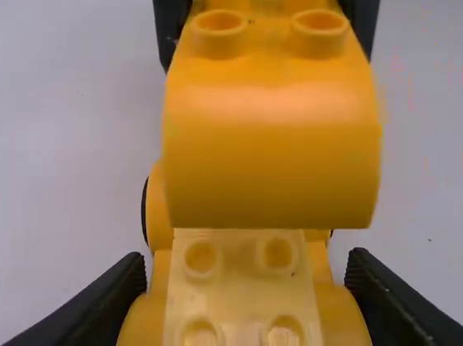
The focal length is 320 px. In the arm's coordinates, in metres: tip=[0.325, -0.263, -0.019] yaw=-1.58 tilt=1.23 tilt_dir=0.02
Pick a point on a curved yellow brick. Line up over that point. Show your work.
Curved yellow brick: pixel (267, 142)
Spot straight below the gripper: (246, 268)
Error right in the picture ≈ 0.008 m
Error up in the picture ≈ -0.007 m (measured parallel to the ground, though from here the point appears above the landing spot)
Picture right, in the arm's axes = (cos(yaw), sin(yaw)) = (cos(-1.58), sin(-1.58)) = (-0.009, -1.000)
Picture up, in the arm's axes = (-sin(yaw), cos(yaw)) = (1.000, -0.009)
Move = error right × picture right + error up × picture up = 0.008 × (-0.009, -1.000) + (-0.007) × (1.000, -0.009) = (-0.007, -0.008) m
New position = tip + move = (0.325, -0.263) + (-0.007, -0.008) = (0.318, -0.271) m
Distance to move = √((-0.007)² + (-0.008)²) = 0.011 m
Already lined up (within 0.02 m)? 0.011 < 0.02, so yes
